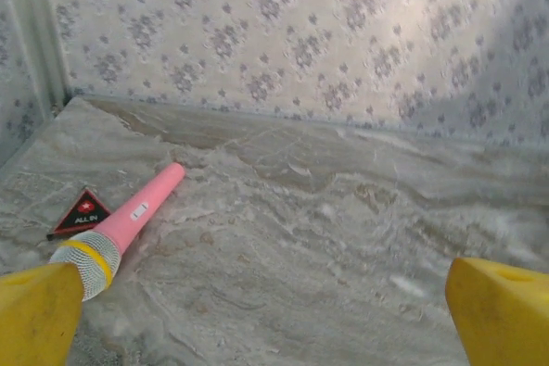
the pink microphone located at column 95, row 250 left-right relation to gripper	Left
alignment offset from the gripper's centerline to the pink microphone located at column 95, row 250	Left by 133mm / down by 130mm
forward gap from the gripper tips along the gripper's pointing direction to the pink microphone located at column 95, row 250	154mm
